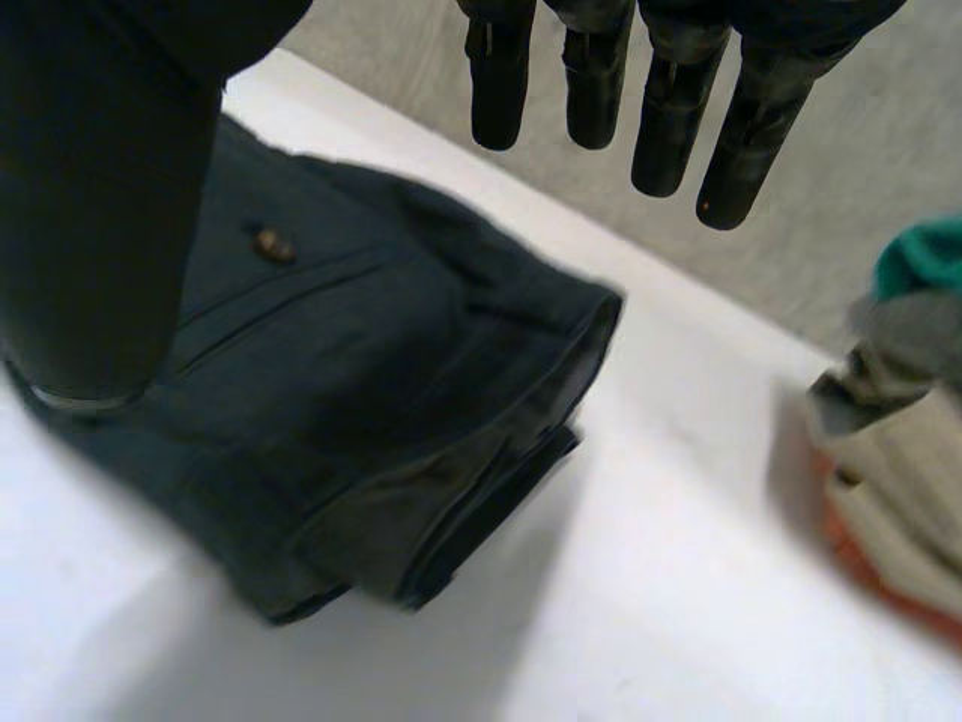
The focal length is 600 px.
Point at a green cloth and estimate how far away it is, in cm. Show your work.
Position in the image: (923, 259)
Opposite edges: (916, 226), (921, 289)
Size in pixels = √((921 − 916)² + (289 − 226)²) = 63 px
Real size ≈ 3.7 cm
Distance = focal length × real size / size in pixels = 600 × 3.7 / 63 = 35.2 cm
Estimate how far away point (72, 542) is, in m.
0.16
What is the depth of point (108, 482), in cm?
18.0
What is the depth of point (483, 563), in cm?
21.6
